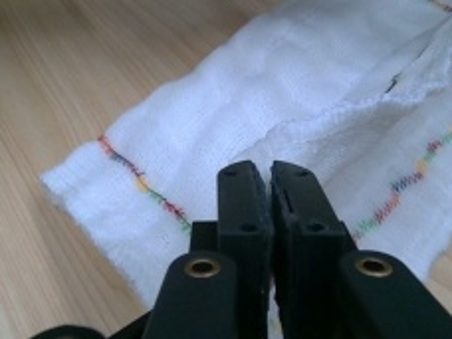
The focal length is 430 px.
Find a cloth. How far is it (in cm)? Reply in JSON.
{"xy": [359, 86], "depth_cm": 23.4}
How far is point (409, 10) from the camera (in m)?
0.285
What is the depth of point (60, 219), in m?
0.174
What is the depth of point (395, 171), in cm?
20.6
